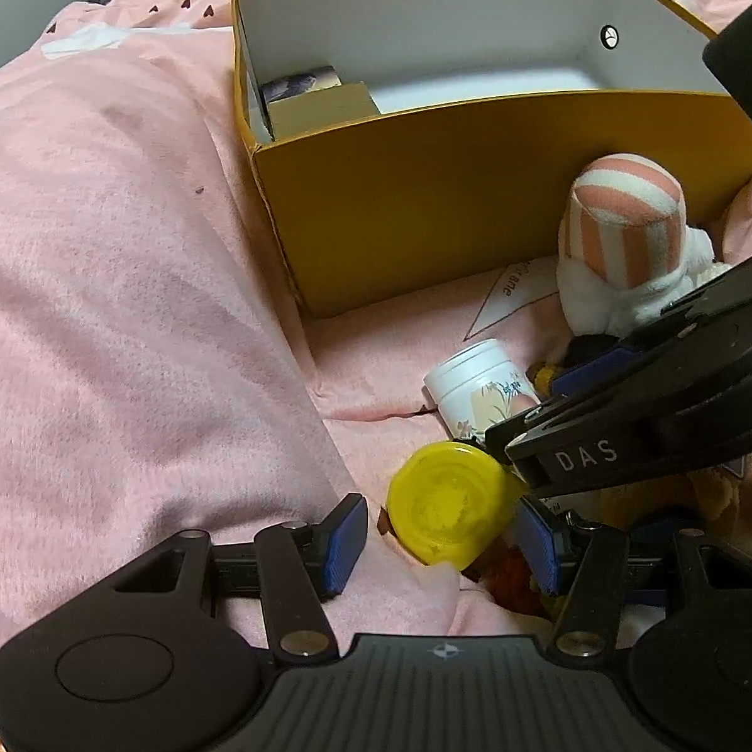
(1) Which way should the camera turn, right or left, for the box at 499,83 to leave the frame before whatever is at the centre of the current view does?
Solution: left
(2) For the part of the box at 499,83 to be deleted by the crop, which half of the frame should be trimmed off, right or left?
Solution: right
